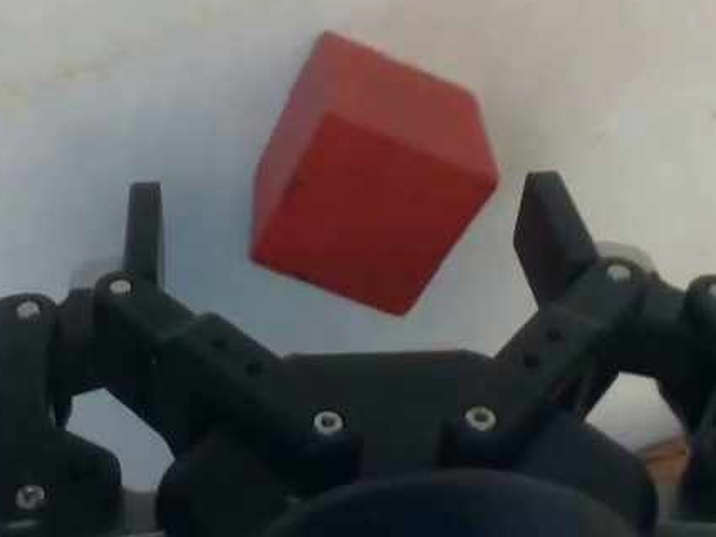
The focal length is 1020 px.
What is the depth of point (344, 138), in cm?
24.1
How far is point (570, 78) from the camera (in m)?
0.286
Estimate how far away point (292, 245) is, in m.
0.261
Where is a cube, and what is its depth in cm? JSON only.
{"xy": [374, 180], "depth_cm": 24.7}
